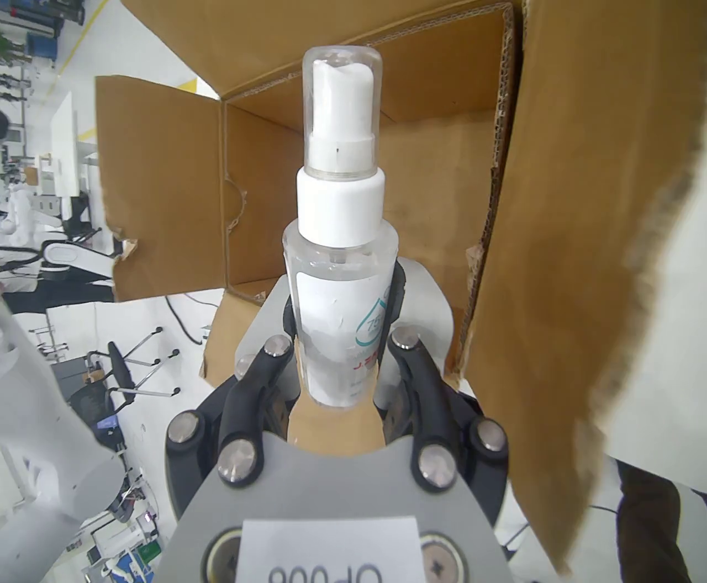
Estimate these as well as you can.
camera to the spot at [357, 436] distance pls 21.0cm
What distance is the spot at [434, 336] from the camera at? 8.4cm
Pick the farther one: the white pump seen at [343, 220] or the spot at [121, 175]. the spot at [121, 175]
How far away from the viewer does the spot at [151, 348] sit? 275.3cm
Depth of the spot at [170, 461] from the viewer? 6.4cm
depth of the spot at [423, 177] 32.4cm
i need the depth for the spot at [412, 199] 33.7cm
